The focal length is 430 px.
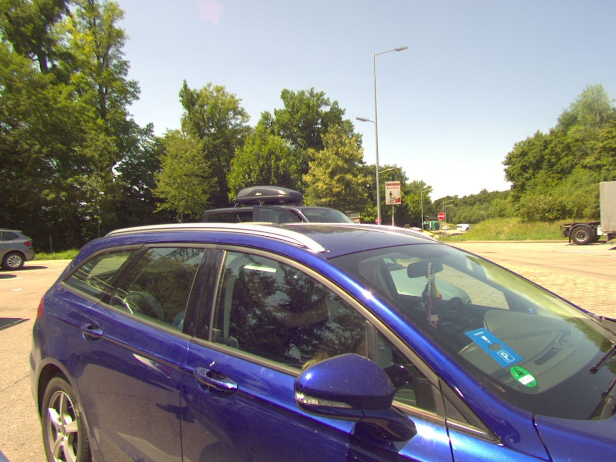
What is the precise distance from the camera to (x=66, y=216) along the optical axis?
26634 millimetres

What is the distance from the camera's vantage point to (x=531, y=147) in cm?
4660

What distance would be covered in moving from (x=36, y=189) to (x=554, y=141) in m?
48.5

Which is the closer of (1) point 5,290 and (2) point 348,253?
(2) point 348,253

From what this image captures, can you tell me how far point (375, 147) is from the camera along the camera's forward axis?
88.7 feet

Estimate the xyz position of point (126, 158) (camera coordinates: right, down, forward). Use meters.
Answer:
(-16.96, -6.60, 40.11)

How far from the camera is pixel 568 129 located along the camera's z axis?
48.6 meters

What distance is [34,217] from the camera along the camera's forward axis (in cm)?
2774

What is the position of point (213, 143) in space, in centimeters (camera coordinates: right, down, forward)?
(-1045, -955, 4772)

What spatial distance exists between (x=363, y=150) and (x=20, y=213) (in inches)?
859

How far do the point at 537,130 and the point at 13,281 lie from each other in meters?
50.1

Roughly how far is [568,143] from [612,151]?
11.4m

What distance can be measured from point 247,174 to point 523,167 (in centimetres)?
3100

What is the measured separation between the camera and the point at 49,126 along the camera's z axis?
1082 inches

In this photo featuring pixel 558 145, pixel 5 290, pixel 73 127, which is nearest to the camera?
pixel 5 290

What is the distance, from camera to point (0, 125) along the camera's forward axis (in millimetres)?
27345

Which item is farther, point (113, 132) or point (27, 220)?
point (113, 132)

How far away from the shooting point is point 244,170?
115ft

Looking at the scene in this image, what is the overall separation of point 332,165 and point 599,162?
89.3 ft

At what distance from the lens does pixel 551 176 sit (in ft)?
145

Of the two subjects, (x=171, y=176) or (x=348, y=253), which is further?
(x=171, y=176)

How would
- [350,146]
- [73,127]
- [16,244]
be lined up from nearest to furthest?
[16,244]
[350,146]
[73,127]

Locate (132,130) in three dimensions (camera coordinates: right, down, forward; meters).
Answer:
(-17.50, -9.79, 42.84)
